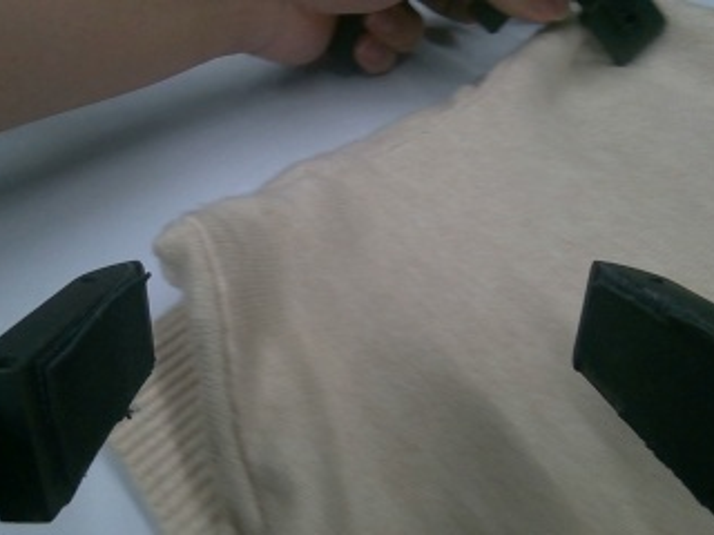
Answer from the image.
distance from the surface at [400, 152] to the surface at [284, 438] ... 4.5 inches
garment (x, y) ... [474, 224]
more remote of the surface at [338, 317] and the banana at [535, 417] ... can't see any banana
